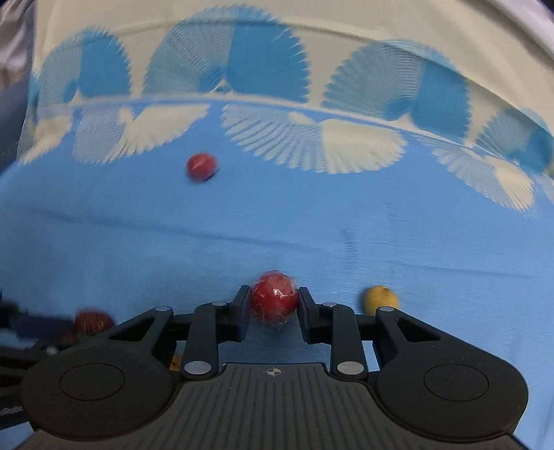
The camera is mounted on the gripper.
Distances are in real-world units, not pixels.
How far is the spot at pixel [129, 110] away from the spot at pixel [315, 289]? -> 0.422 m.
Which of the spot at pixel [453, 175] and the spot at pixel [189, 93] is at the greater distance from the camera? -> The spot at pixel [189, 93].
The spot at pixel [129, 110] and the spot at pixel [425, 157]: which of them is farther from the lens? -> The spot at pixel [129, 110].
